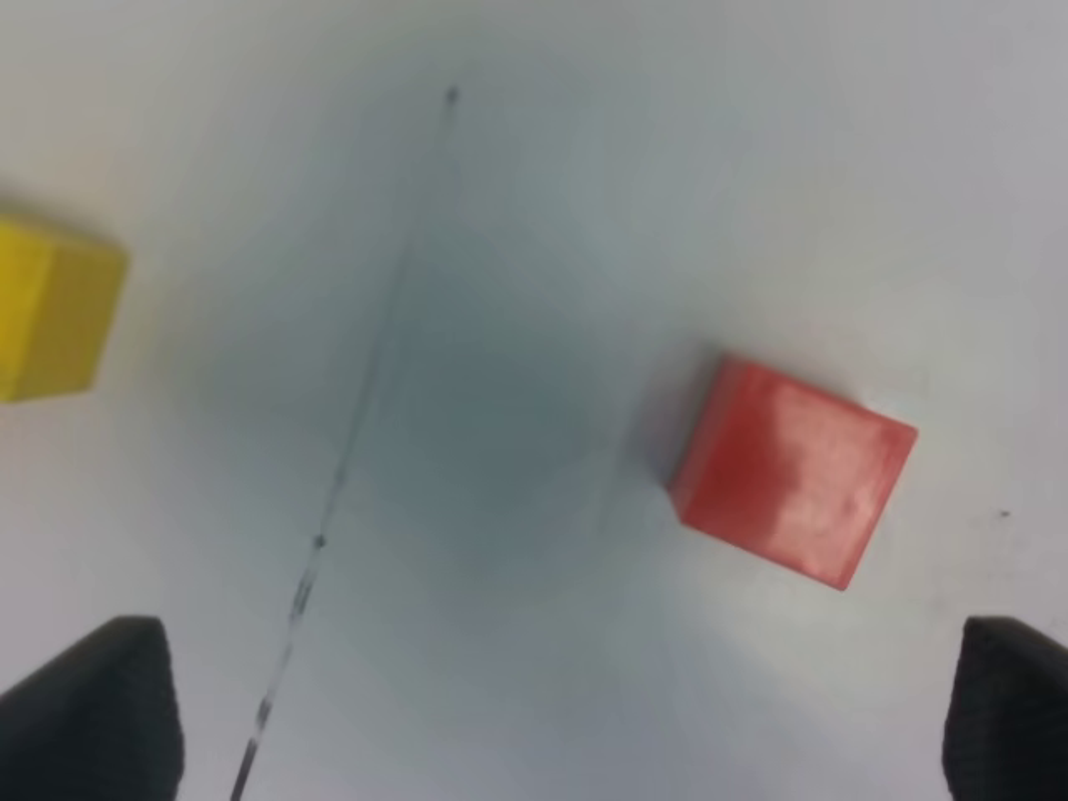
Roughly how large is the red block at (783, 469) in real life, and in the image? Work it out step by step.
True size ≈ 4.9 cm
Edge pixels: (695, 432), (881, 510)
Size in the image = sqrt((881 - 695)^2 + (510 - 432)^2) = 202 px
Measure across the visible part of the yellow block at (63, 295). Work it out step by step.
True size ≈ 4.2 cm
Edge pixels: (63, 232), (63, 392)
Size in the image = 392 - 232 = 160 px
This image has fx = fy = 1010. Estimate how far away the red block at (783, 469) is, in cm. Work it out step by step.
Distance from the camera = focal length * true size / size in the image = 1010 * 4.9 / 202 = 24.5 cm
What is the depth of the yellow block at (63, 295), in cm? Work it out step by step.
Distance from the camera = focal length * true size / size in the image = 1010 * 4.2 / 160 = 26.5 cm
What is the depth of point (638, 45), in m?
0.261
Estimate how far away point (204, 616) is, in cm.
29.4
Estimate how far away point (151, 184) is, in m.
0.276
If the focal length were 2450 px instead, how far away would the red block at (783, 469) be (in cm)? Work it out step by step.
Distance from the camera = focal length * true size / size in the image = 2450 * 4.9 / 202 = 59.4 cm
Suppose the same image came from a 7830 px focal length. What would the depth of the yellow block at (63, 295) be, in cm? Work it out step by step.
Distance from the camera = focal length * true size / size in the image = 7830 * 4.2 / 160 = 205.5 cm
